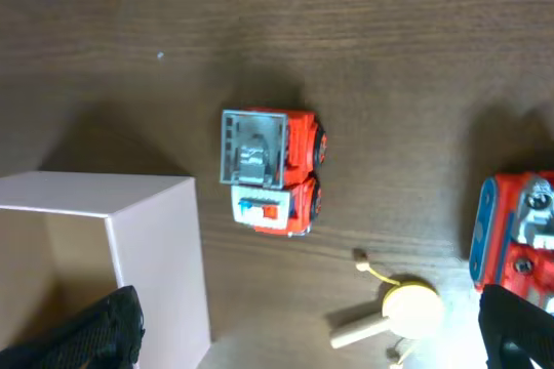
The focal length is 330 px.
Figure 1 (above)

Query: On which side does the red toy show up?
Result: Right
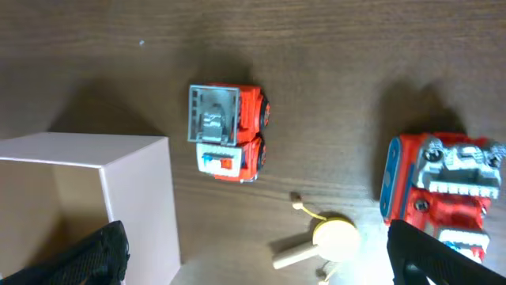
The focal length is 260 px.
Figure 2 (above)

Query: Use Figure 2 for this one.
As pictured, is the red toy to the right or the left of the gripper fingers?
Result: Right
